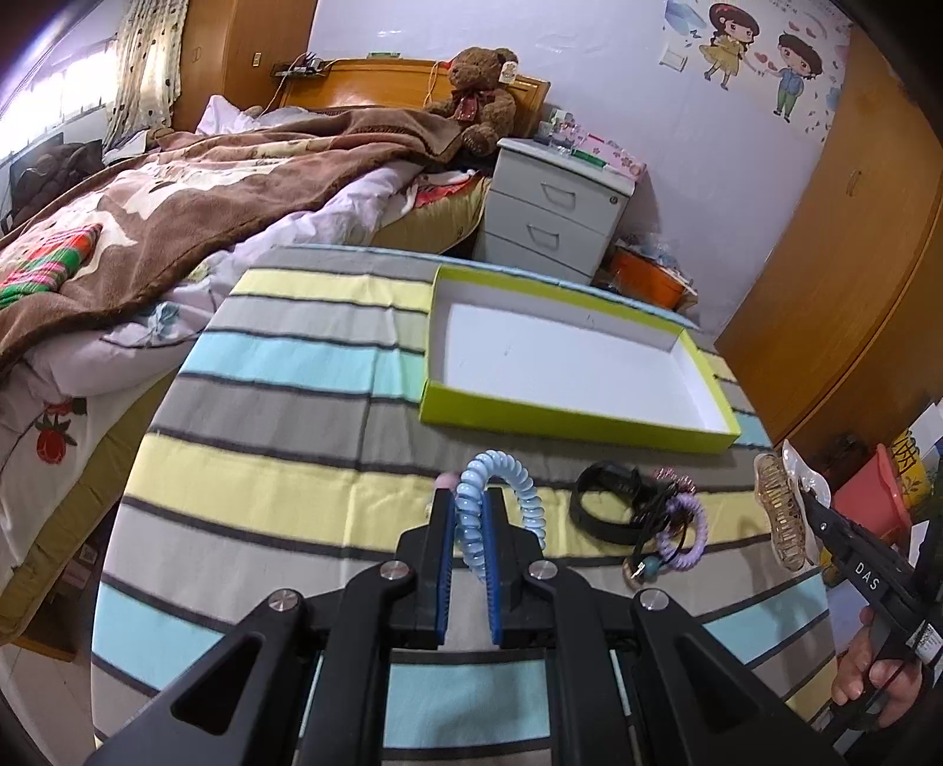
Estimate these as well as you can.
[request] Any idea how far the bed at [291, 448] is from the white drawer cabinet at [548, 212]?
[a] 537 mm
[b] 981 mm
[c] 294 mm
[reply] b
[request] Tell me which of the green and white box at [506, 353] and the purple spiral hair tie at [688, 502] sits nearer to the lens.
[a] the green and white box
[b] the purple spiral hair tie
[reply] b
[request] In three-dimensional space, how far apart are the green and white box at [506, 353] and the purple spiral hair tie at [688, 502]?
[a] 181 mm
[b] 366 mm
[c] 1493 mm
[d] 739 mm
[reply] a
